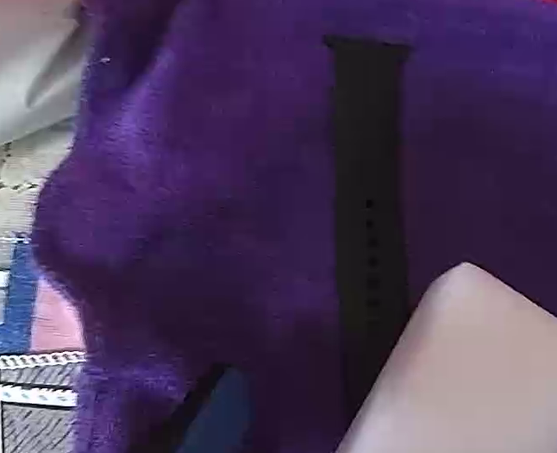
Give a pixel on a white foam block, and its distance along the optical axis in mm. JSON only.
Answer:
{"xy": [454, 443], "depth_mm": 111}

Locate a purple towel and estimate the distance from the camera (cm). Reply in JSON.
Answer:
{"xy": [545, 149], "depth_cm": 17.2}

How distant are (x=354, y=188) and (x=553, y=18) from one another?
9.6cm

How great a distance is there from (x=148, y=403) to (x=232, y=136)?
0.247 feet

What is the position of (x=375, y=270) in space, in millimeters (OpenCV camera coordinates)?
(29, 13, 158)

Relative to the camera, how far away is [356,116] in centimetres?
17.2

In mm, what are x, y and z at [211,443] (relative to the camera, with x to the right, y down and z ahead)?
(-15, 41, 97)

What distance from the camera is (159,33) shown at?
0.493ft

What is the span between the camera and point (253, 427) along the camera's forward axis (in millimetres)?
134

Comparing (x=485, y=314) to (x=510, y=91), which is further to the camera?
(x=510, y=91)

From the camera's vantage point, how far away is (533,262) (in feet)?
0.523

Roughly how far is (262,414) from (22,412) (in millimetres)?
79

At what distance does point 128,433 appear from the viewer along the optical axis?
0.362ft

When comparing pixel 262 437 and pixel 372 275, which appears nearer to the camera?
pixel 262 437

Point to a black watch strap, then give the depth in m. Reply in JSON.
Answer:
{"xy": [372, 184], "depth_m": 0.167}

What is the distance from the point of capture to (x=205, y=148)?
0.470ft

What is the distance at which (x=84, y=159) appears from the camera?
0.134 metres

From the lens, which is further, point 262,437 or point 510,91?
point 510,91

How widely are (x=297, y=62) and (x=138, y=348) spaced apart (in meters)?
0.102

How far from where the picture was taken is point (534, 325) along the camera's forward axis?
0.122 meters
